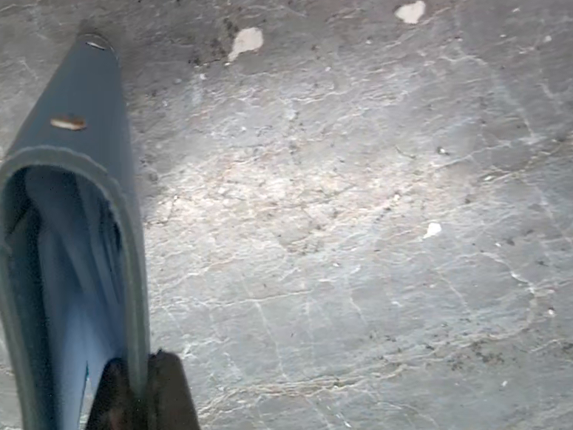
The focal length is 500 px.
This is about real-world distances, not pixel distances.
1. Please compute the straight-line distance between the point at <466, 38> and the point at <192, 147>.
about 9.3 centimetres
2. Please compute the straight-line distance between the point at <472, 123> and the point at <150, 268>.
about 12.2 centimetres
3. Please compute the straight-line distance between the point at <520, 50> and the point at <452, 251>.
about 6.7 centimetres
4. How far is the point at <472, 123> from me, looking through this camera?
about 18.4 centimetres
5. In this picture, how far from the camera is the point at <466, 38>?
about 17.2 centimetres
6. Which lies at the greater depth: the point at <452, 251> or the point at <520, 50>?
the point at <452, 251>
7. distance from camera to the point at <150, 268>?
about 19.5 centimetres
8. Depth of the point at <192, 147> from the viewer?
about 17.6 centimetres
